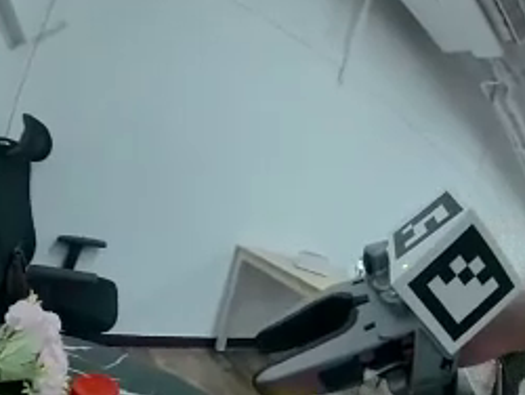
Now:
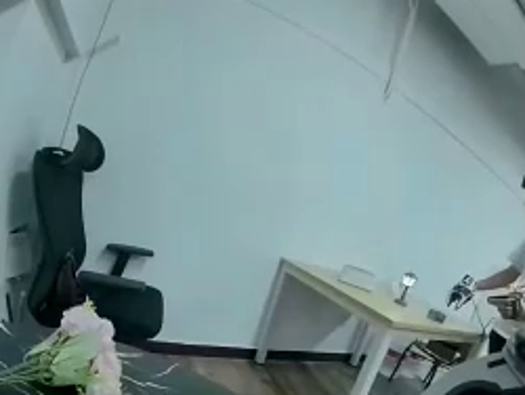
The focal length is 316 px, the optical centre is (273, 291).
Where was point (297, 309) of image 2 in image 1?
[254, 297]
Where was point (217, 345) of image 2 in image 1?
[175, 335]
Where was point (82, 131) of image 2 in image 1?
[29, 120]
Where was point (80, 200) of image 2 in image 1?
[28, 192]
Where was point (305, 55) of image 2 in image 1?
[259, 41]
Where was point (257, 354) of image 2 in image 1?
[217, 342]
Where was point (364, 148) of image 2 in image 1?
[318, 134]
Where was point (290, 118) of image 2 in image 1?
[243, 104]
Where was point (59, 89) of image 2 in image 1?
[5, 77]
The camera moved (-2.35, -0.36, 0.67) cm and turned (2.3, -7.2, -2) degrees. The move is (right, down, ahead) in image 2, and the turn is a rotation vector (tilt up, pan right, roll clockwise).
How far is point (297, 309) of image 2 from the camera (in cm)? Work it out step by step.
Match in image 1: (254, 297)
Lens distortion: small
With the camera's turn undone = (254, 297) rotated by (-2.3, 7.2, 2) degrees = (293, 310)
Parallax in x = 293 - 297 = -4 px, too small to triangulate
Depth by eye: about 220.9 cm
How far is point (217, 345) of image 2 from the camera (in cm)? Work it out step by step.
Match in image 1: (175, 335)
Lens distortion: small
With the camera's turn undone = (175, 335) rotated by (-2.3, 7.2, 2) degrees = (215, 344)
Parallax in x = 215 - 217 = -2 px, too small to triangulate
Depth by eye: about 203.4 cm
